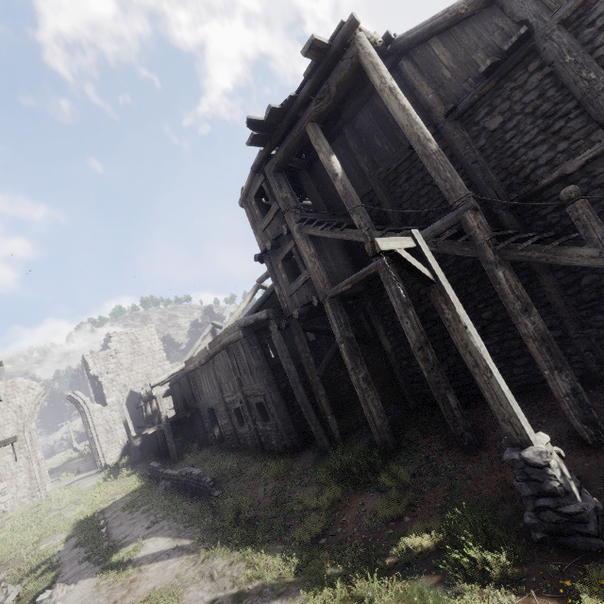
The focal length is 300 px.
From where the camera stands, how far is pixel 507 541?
4309 millimetres

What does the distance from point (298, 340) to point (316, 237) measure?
12.5 ft

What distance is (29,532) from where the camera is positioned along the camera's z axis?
1483 centimetres

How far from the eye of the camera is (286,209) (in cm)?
1029

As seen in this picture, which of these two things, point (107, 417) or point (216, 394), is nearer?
point (216, 394)

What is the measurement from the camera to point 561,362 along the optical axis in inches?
224

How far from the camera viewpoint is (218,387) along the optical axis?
16.4 meters

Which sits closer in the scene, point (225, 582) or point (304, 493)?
point (225, 582)

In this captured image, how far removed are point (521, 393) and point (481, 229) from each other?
4.93 meters

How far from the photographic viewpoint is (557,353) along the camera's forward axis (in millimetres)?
5715

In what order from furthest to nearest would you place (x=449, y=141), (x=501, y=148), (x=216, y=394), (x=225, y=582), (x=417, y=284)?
(x=216, y=394) > (x=417, y=284) > (x=449, y=141) > (x=501, y=148) > (x=225, y=582)

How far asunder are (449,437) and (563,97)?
27.3 ft

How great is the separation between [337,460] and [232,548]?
3354mm

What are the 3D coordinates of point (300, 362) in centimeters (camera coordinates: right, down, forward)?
(-7, 284, 1409)

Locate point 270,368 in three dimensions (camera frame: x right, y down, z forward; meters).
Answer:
(-1.39, 2.92, 13.27)

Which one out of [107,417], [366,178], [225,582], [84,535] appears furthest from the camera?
[107,417]

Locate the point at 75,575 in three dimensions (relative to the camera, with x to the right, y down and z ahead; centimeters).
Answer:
(-662, 801, 885)

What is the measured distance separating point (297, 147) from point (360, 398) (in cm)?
818

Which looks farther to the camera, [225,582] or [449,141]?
[449,141]

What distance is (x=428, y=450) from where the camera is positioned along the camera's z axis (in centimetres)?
794

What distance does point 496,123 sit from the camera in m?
7.54

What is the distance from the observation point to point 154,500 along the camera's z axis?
12242 mm

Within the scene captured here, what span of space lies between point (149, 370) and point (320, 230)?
2720 cm
